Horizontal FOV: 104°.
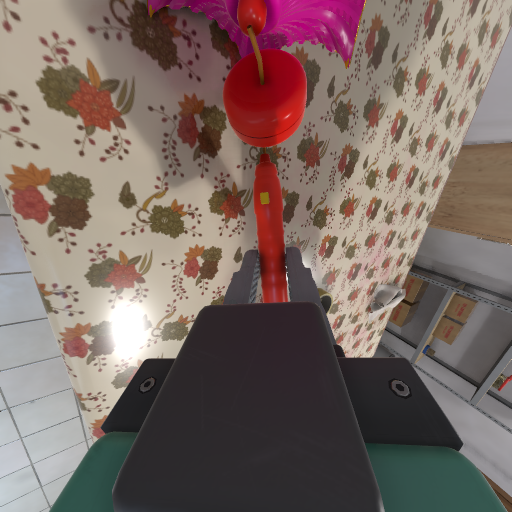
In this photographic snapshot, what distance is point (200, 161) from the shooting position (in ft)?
0.532

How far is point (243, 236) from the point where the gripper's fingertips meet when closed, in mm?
55

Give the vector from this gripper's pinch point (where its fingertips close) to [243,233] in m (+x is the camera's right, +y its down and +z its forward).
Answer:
(-0.027, -0.025, 0.041)

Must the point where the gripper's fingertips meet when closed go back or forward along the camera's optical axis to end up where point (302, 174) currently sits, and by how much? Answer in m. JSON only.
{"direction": "forward", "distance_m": 0.054}

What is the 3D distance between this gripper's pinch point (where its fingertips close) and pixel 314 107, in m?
0.162

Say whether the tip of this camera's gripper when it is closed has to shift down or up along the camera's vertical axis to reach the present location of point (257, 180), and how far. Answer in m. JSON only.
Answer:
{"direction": "up", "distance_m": 0.058}

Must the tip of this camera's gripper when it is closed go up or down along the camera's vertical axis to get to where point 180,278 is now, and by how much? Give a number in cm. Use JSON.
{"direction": "down", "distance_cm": 2.1}

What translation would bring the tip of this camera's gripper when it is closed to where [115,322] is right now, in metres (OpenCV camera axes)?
(-0.137, 0.057, 0.004)

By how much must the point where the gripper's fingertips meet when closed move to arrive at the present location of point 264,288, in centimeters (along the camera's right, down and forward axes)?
(-0.7, 2.6, -0.7)

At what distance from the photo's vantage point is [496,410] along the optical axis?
1979 millimetres

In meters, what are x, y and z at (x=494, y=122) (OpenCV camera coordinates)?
(0.998, -0.559, 0.823)

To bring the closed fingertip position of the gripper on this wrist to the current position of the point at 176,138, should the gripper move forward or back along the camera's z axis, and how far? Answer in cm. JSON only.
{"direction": "back", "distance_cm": 2.0}

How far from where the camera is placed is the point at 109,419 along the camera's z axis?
0.050 m

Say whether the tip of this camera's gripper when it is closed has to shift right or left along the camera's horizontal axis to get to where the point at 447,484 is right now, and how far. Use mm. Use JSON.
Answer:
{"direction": "right", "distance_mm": 19}

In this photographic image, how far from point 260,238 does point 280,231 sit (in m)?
0.017

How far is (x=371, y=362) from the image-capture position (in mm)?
55

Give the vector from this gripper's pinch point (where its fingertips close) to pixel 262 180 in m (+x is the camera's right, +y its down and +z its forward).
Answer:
(-0.009, -0.057, -0.022)

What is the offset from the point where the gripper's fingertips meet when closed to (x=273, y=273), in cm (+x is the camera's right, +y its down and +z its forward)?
(0.0, 1.3, -1.3)

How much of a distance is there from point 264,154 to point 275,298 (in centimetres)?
11.2

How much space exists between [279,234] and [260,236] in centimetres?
1.5
